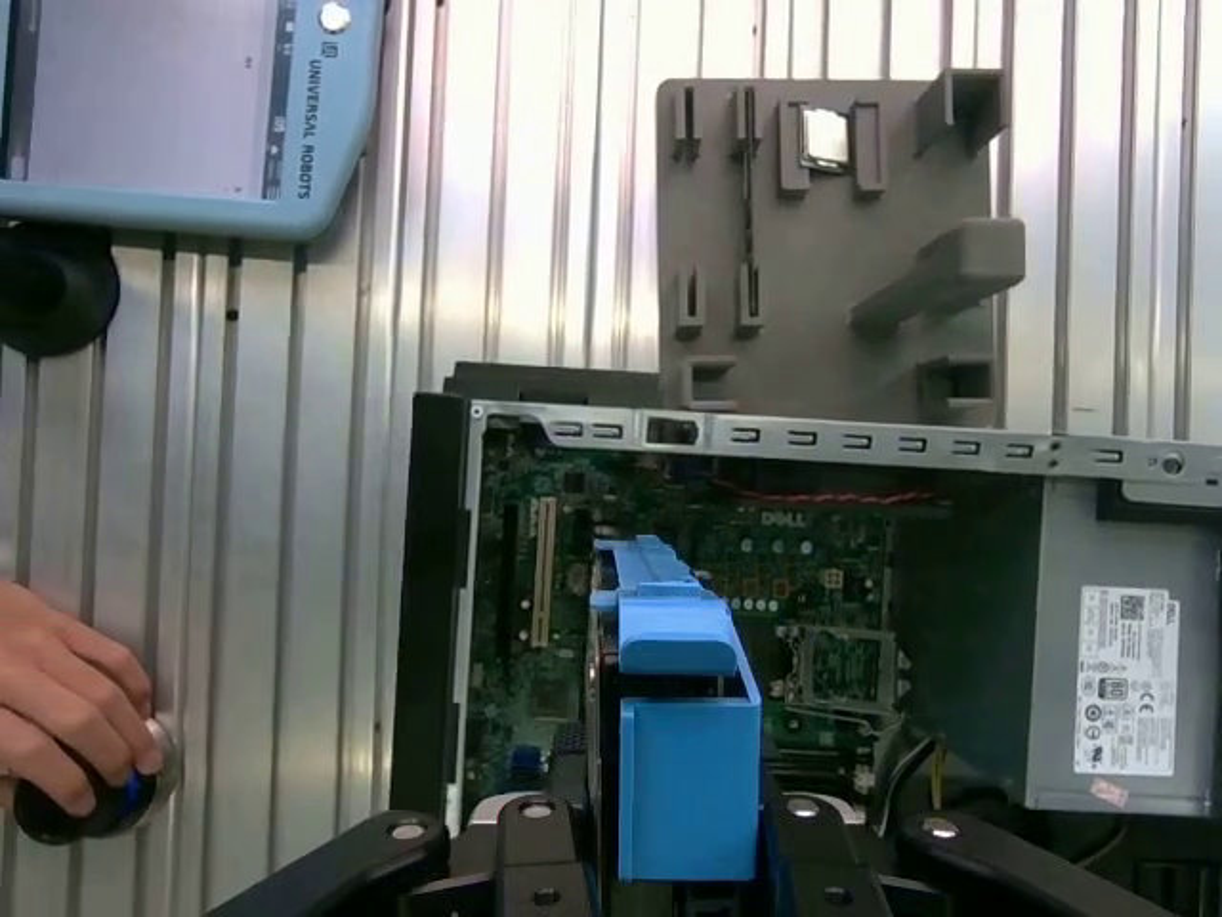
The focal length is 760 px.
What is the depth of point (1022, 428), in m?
0.474
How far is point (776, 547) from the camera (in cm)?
44.2
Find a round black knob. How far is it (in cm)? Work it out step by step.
Position in the image: (58, 268)
Opposite edges: (60, 226), (60, 354)
Apparent size = 354 - 226 = 128 px
Actual size ≈ 7.7 cm
Distance from the camera = focal length · actual size / apparent size = 760 · 7.7 / 128 = 45.7 cm
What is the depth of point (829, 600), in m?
0.450
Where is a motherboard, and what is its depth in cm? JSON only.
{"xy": [795, 553], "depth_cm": 45.0}
